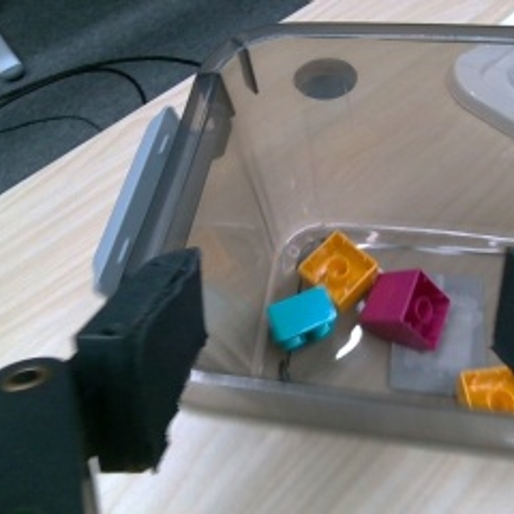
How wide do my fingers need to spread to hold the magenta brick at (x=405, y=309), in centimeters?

Around 4 cm across.

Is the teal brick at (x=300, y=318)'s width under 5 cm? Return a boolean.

true

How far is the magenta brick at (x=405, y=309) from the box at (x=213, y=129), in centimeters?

Best guess: 13 cm.

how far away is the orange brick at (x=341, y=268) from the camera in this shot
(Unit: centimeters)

Looks like 26 cm.

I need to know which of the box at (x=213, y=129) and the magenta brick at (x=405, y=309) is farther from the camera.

The magenta brick sits farther back.

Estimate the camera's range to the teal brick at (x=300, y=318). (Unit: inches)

I'd estimate 10 in.

